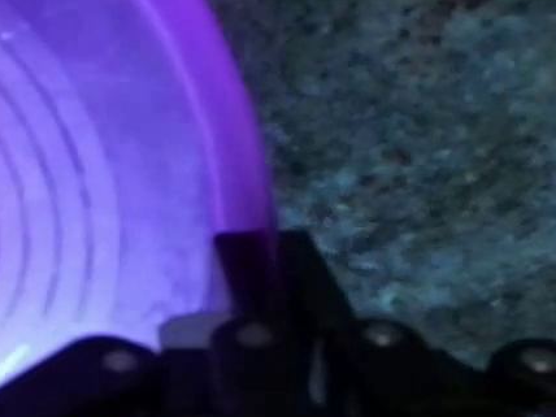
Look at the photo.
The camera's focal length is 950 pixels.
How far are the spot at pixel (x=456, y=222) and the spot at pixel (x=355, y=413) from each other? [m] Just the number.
0.104

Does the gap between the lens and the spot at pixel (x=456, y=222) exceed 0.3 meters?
no

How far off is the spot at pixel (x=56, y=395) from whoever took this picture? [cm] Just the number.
11.0

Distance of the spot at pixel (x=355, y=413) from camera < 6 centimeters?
no

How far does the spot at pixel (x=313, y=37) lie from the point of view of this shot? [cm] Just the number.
21.6

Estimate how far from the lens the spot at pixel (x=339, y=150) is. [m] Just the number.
0.221

